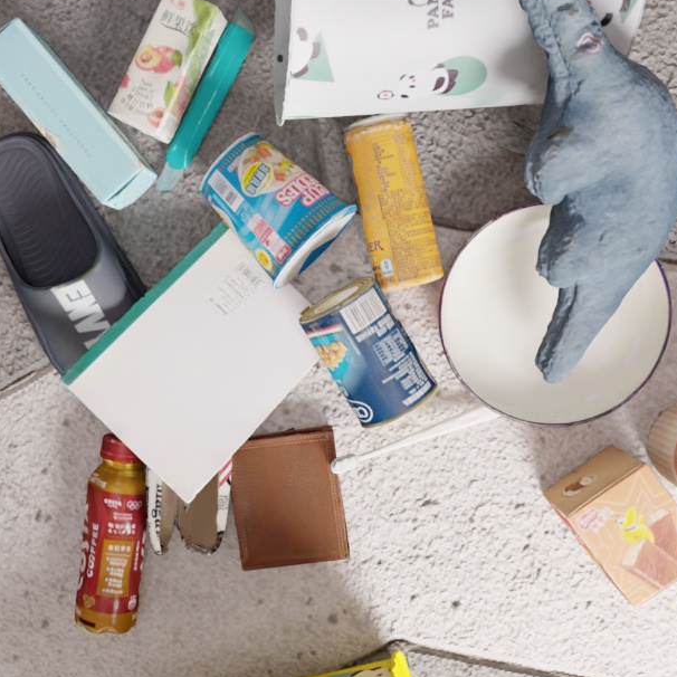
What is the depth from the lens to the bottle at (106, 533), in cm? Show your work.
Opposite edges: (118, 438), (97, 633)
Actual size across the view ≈ 17.7 cm
Size in the image = sqrt((118 - 97)^2 + (633 - 438)^2) = 196 px
Focal length ≈ 1030 px
Distance = focal length * actual size / size in the image = 1030 * 17.7 / 196 = 93.0 cm
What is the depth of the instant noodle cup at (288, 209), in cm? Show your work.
Opposite edges: (221, 153), (321, 254)
Actual size across the view ≈ 12.2 cm
Size in the image = sqrt((321 - 221)^2 + (254 - 153)^2) = 142 px
Distance = focal length * actual size / size in the image = 1030 * 12.2 / 142 = 88.5 cm
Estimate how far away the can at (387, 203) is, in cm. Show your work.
Opposite edges: (372, 117), (410, 288)
Actual size across the view ≈ 15.0 cm
Size in the image = sqrt((410 - 372)^2 + (288 - 117)^2) = 175 px
Distance = focal length * actual size / size in the image = 1030 * 15.0 / 175 = 88.3 cm
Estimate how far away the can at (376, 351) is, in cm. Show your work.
Opposite edges: (332, 292), (403, 414)
Actual size across the view ≈ 12.0 cm
Size in the image = sqrt((403 - 332)^2 + (414 - 292)^2) = 141 px
Distance = focal length * actual size / size in the image = 1030 * 12.0 / 141 = 87.7 cm
